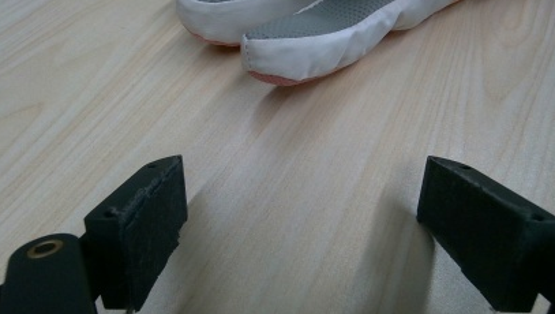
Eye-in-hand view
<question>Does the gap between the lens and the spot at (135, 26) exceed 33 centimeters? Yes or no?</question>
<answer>no</answer>
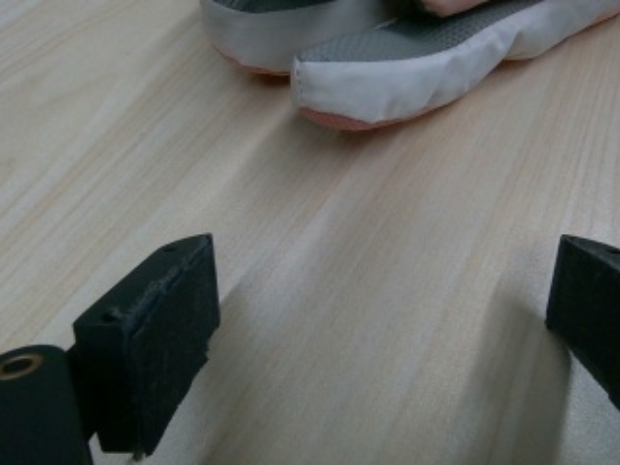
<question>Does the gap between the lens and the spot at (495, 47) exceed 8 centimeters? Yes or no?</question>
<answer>yes</answer>
